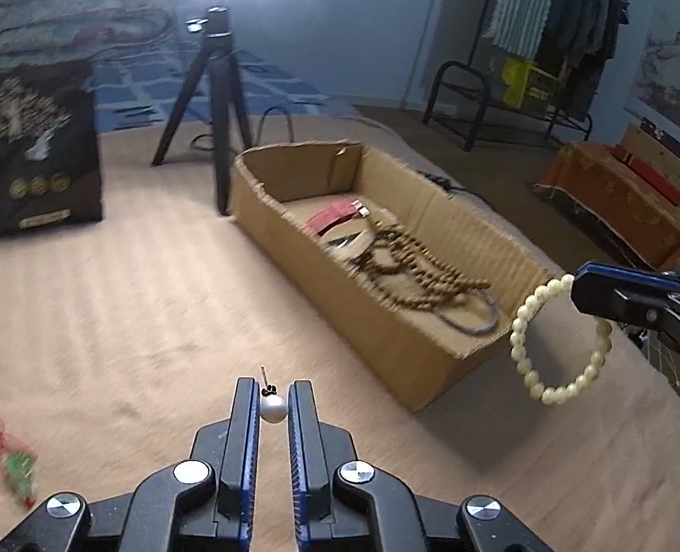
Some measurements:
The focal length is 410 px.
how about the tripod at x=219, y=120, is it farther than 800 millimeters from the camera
No.
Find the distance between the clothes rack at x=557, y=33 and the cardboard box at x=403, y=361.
I get 2395 millimeters.
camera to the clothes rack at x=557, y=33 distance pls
Around 1772 millimeters.
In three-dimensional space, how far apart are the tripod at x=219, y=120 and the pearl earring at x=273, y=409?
Just about 316 millimeters.
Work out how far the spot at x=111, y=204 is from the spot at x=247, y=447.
Straight line: 351 millimeters.
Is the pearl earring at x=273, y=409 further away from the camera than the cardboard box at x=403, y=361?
No.
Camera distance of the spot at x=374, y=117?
That's 1901 millimeters.
